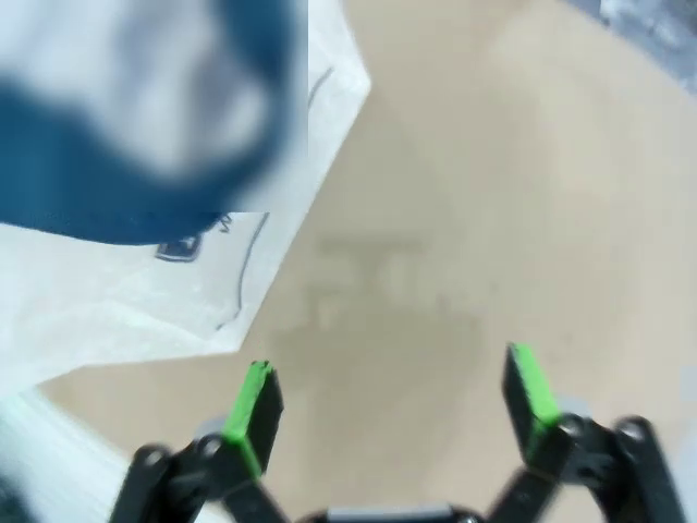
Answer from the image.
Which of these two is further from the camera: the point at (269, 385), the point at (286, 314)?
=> the point at (286, 314)
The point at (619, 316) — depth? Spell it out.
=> thirty centimetres
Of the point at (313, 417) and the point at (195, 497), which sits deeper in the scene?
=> the point at (313, 417)
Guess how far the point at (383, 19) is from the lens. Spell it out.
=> thirty centimetres
